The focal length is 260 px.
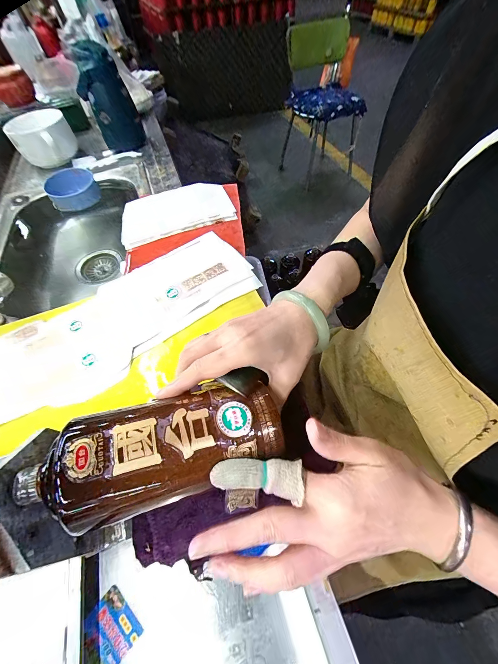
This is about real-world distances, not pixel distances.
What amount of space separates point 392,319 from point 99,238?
2.261 ft

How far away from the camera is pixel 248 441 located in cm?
20.1

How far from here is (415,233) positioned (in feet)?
0.671

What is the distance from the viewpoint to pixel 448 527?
0.598 feet

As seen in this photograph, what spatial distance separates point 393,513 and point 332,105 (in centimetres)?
217.7

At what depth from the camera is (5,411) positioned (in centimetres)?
33.4

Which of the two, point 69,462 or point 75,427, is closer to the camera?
point 69,462

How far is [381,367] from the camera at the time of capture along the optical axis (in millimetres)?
275

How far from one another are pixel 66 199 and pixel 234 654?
2.585 feet

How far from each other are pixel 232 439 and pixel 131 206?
1.851ft

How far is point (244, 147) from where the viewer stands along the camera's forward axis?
7.551 ft

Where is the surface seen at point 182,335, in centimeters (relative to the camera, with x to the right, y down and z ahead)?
(-9.5, 0.5, 37.3)

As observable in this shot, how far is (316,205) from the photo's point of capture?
6.137ft

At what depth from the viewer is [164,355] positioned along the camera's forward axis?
359 mm

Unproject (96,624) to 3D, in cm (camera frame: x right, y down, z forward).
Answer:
(-13.4, 25.7, 23.0)

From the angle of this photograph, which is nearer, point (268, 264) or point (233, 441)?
point (233, 441)

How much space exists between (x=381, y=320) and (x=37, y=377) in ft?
1.401

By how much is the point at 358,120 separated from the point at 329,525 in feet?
7.562

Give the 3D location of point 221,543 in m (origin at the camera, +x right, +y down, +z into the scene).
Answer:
(-0.018, 0.136, 0.169)

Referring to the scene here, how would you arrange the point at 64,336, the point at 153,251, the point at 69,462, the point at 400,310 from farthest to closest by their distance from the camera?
the point at 153,251, the point at 64,336, the point at 400,310, the point at 69,462

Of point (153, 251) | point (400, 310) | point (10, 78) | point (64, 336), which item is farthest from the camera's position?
point (10, 78)

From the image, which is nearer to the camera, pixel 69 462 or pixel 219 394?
pixel 69 462

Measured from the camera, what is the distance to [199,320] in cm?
38.2
